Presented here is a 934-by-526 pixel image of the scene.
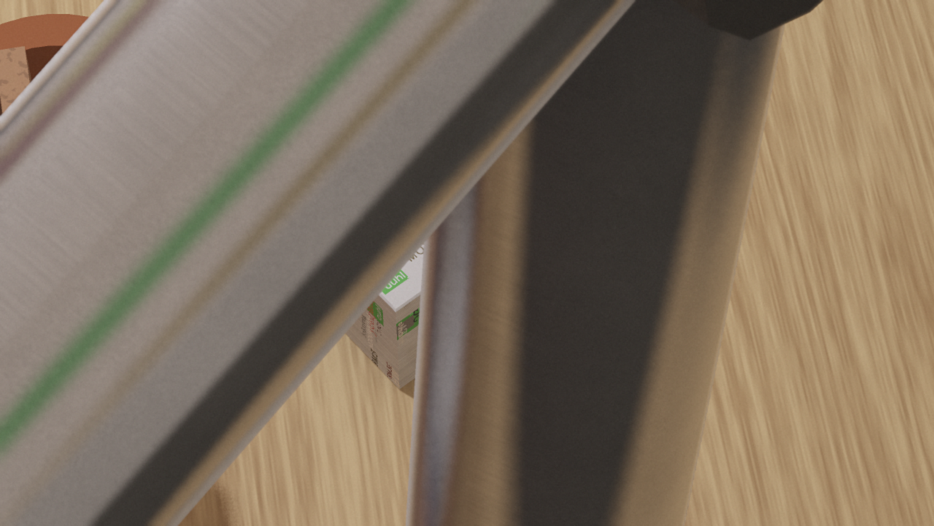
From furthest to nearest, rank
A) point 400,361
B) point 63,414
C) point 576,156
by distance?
point 400,361, point 576,156, point 63,414

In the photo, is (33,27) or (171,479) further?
(33,27)

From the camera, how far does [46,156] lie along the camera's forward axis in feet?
1.79

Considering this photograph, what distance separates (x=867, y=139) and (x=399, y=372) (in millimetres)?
243

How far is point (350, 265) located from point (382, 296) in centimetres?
69.7

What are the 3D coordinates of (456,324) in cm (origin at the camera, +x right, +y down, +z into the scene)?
(-0.2, 1.4, 72.1)

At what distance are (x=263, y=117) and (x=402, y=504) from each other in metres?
0.74

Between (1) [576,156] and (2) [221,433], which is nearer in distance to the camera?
(2) [221,433]

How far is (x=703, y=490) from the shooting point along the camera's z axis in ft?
4.18

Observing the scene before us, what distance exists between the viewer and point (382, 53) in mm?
545

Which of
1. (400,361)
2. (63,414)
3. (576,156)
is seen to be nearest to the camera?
(63,414)

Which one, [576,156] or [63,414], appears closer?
[63,414]

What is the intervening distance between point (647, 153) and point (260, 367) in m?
0.12

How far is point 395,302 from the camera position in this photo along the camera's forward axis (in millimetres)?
1252

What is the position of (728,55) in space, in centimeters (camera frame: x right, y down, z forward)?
(5.3, -4.2, 63.0)

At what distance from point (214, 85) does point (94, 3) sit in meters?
0.89

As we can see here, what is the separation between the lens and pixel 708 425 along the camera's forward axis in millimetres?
1291

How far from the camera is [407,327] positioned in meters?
1.27

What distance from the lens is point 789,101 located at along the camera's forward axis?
4.536 feet

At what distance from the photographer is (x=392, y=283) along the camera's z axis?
125.7 cm

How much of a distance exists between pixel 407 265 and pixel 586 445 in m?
0.53

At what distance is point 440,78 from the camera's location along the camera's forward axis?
0.55 metres

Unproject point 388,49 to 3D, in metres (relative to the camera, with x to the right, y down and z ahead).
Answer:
(-0.014, -0.038, 0.545)
